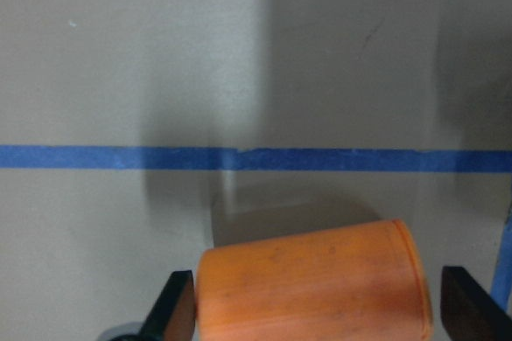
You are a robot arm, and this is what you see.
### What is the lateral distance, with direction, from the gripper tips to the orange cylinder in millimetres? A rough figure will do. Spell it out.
right nine millimetres

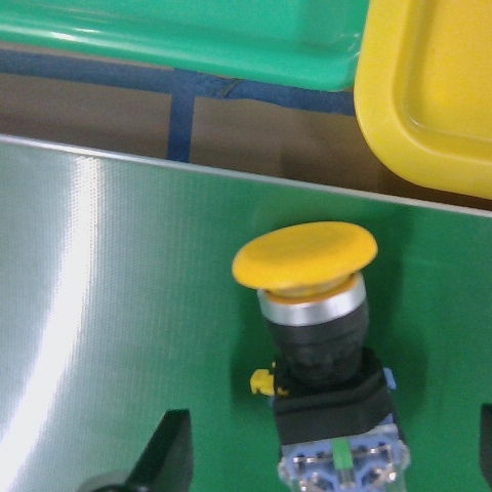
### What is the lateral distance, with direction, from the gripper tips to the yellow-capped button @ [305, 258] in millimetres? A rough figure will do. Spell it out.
left nine millimetres

